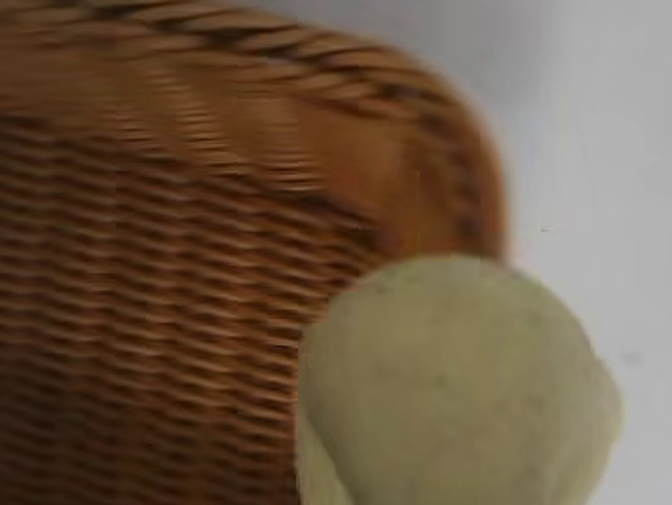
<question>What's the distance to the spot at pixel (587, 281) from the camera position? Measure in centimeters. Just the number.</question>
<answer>29.8</answer>
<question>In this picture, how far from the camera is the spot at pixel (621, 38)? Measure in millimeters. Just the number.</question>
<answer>301</answer>
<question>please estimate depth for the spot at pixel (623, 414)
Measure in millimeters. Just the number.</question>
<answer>293</answer>
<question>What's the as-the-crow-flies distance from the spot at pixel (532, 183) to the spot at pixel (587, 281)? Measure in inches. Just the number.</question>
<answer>1.4</answer>
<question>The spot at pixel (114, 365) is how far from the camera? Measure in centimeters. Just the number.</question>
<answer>31.0</answer>
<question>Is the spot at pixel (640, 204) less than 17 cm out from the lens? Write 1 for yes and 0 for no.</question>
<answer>0</answer>
